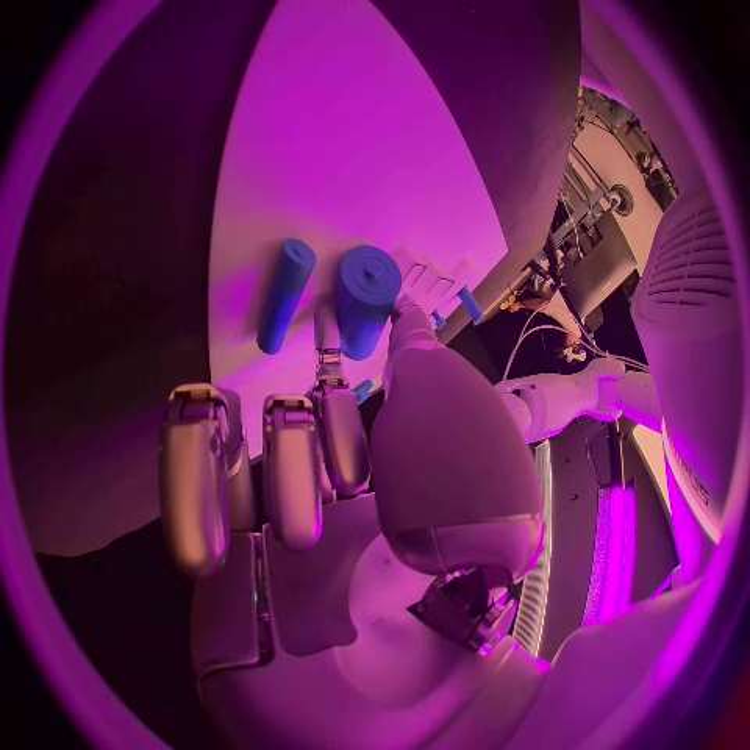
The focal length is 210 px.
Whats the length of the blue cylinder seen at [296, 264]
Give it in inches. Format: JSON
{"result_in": 1.9}
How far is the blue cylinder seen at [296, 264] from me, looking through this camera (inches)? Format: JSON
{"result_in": 2.9}
